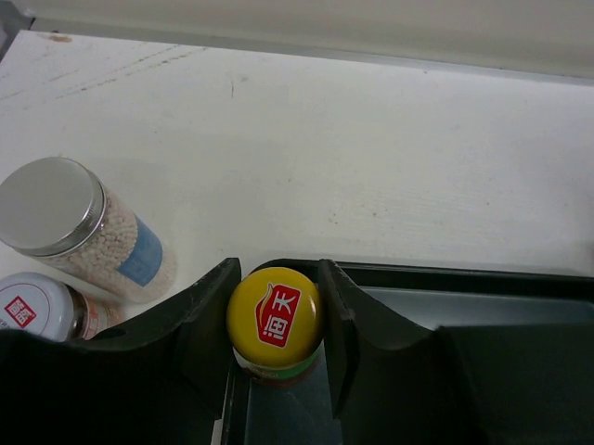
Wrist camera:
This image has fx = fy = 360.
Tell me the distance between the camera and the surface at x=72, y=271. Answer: 0.227m
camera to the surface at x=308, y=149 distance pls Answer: 0.385m
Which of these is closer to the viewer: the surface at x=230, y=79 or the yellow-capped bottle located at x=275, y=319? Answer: The yellow-capped bottle located at x=275, y=319
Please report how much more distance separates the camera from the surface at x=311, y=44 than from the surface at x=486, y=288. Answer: 0.140m
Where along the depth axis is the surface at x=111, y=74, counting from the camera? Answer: 0.429m
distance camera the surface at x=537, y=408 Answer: 0.029m
